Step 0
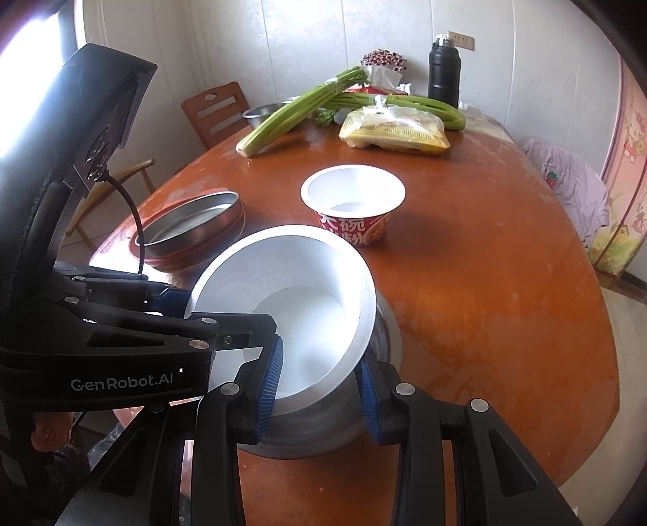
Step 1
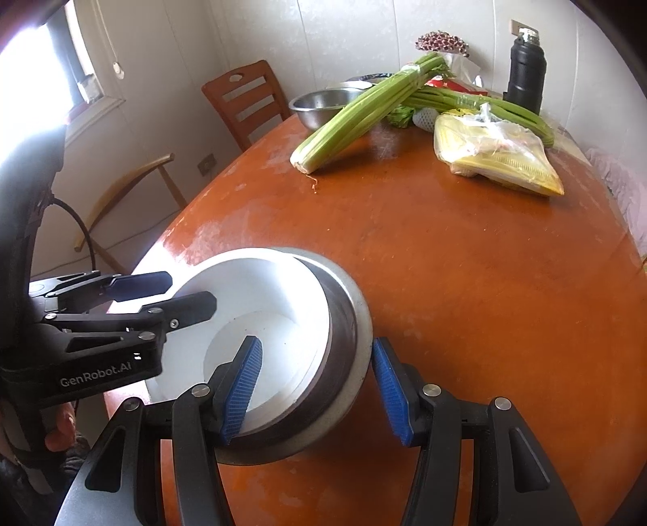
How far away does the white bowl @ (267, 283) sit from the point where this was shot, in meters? 0.15
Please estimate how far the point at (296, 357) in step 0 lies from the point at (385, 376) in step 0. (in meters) 0.07
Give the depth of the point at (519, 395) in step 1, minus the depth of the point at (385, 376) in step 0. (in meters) 0.05
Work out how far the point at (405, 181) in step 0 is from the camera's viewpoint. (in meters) 0.35
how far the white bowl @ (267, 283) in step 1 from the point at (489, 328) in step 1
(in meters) 0.19
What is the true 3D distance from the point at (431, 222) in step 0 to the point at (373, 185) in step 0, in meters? 0.09
